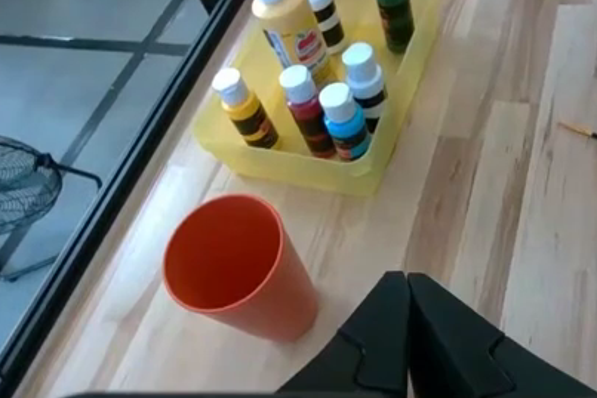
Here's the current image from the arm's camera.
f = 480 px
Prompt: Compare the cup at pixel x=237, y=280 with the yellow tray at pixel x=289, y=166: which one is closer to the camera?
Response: The cup.

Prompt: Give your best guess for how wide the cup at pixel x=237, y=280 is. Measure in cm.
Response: 11.2 cm.

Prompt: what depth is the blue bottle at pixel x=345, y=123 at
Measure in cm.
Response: 40.0 cm.

